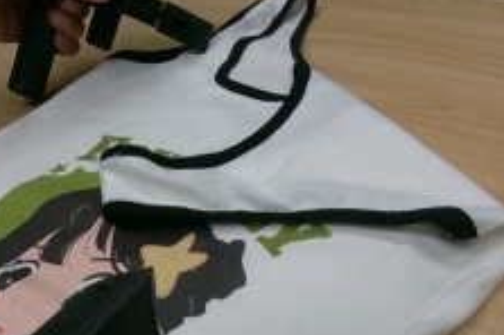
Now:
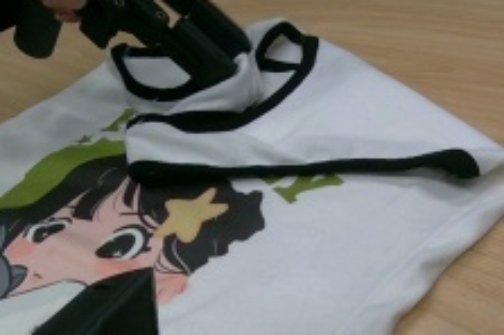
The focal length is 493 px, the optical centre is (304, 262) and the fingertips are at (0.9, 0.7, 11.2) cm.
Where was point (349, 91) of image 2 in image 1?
[339, 130]
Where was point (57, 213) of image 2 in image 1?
[24, 255]
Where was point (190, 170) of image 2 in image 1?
[169, 213]
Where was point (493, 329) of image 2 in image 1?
out of view
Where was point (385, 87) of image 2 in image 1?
[378, 127]
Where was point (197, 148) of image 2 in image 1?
[177, 188]
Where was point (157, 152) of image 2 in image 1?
[134, 191]
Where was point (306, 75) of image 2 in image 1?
[294, 109]
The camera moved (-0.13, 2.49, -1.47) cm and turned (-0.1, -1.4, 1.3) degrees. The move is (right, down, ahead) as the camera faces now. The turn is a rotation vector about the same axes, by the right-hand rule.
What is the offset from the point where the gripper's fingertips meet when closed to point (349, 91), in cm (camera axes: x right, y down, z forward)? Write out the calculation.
Same point in image 1: (339, 130)
Lens distortion: small
With the camera's turn undone = (339, 130) rotated by (0.1, 1.4, -1.3) degrees = (348, 128)
Disparity in y = 128 - 91 = 37 px
Pixels from centre = 128 - 262 = -134 px
Depth = (focal length * move down - pixels from centre * move ahead) / disparity = (493 * 2.49 - (-134) * (-1.47)) / 37 = (1227.57 - 196.98) / 37 = 1030.59 / 37 = 27.9 cm
Right of the camera = (x - centre x) * depth / focal length = (349 - 304) * 27.9 / 493 = 2.5 cm
Down from the camera = (y - centre y) * depth / focal length = (91 - 262) * 27.9 / 493 = -9.7 cm
Offset = (right, down, depth) - fingertips = (2.5, -9.7, 27.9) - (0.9, 0.7, 11.2) = (1.6, -10.4, 16.7) cm
Between the fingers? no
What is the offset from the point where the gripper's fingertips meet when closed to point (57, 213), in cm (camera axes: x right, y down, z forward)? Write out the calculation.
Same point in image 1: (24, 255)
Lens distortion: small
With the camera's turn undone = (24, 255) rotated by (0.1, 1.4, -1.3) degrees = (40, 260)
Disparity in y = 260 - 213 = 47 px
Pixels from centre = 260 - 262 = -2 px
Depth = (focal length * move down - pixels from centre * move ahead) / disparity = (493 * 2.49 - (-2) * (-1.47)) / 47 = (1227.57 - 2.94) / 47 = 1224.63 / 47 = 26.1 cm
Right of the camera = (x - centre x) * depth / focal length = (57 - 304) * 26.1 / 493 = -13.1 cm
Down from the camera = (y - centre y) * depth / focal length = (213 - 262) * 26.1 / 493 = -2.6 cm
Offset = (right, down, depth) - fingertips = (-13.1, -2.6, 26.1) - (0.9, 0.7, 11.2) = (-14.0, -3.3, 14.9) cm
Between the fingers? no
